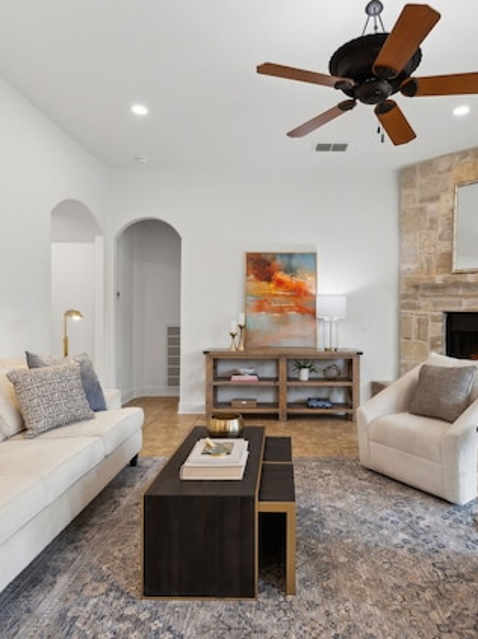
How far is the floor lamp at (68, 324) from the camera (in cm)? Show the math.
Edge pixels: (71, 308), (69, 357)
Real span ~ 41.1 cm
Apparent span = sqrt((71 - 69)**2 + (357 - 308)**2) = 49 px
Focal length ~ 430 px
Distance = focal length * real span / apparent span = 430 * 41.1 / 49 = 360.7 cm
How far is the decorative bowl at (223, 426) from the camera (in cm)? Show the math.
Edge pixels: (206, 425), (243, 425)
Real span ~ 21.5 cm
Apparent span = 243 - 206 = 37 px
Distance = focal length * real span / apparent span = 430 * 21.5 / 37 = 249.9 cm
